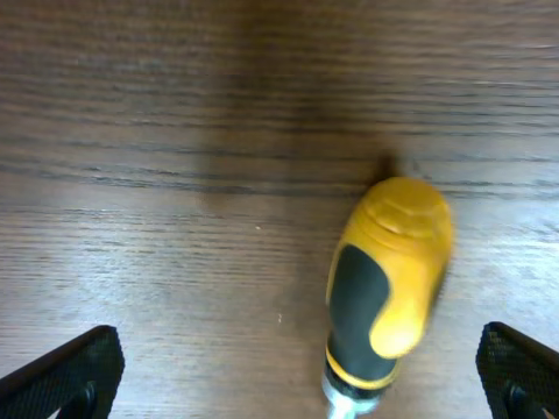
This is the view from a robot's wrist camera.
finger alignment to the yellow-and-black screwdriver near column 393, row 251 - Right 2.2 cm and up 2.5 cm
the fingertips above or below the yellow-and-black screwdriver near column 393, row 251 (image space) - Below
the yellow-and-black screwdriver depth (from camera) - 8.8 cm
